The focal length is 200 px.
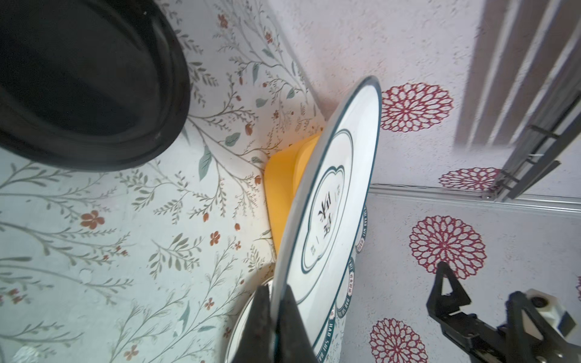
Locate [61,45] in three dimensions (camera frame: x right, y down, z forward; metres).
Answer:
(-0.146, -0.087, 0.140)

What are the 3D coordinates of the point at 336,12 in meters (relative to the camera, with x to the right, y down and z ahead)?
(0.106, -0.260, 0.335)

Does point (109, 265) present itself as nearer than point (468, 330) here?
Yes

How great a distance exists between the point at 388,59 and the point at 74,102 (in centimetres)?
46.4

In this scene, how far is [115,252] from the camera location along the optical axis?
18.0 cm

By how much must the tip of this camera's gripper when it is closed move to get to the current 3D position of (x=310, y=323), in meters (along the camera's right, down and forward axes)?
(0.028, 0.048, 0.055)

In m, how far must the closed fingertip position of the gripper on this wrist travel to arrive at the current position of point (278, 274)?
0.03

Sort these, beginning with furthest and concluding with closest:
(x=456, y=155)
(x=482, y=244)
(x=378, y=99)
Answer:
1. (x=482, y=244)
2. (x=456, y=155)
3. (x=378, y=99)

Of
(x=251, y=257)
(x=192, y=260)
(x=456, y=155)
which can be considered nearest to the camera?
(x=192, y=260)

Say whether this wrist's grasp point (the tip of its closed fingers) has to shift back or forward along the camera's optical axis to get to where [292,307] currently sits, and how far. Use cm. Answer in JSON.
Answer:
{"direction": "back", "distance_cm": 1.9}

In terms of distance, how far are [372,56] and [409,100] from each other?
0.480ft

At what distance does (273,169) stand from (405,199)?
780mm

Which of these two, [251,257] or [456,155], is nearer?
[251,257]

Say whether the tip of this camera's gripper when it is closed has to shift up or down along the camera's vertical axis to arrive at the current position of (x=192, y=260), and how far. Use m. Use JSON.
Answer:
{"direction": "down", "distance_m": 0.038}

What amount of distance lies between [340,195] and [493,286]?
33.18 inches

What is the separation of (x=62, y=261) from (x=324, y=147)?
0.21 metres

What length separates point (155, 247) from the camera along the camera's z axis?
0.677 ft

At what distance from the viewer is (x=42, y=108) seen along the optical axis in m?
0.13

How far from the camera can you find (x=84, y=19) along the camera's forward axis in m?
0.15

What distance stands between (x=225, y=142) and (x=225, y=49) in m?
0.11

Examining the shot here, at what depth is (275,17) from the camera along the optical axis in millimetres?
363

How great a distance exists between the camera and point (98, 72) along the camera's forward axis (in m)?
0.16

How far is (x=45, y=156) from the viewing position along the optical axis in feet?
0.43

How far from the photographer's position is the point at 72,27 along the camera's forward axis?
14.3cm

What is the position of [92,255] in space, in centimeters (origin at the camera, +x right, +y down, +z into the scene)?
(-14.9, 5.9, 16.8)

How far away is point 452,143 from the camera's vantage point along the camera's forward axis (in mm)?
536

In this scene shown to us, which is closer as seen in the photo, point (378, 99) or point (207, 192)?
point (378, 99)
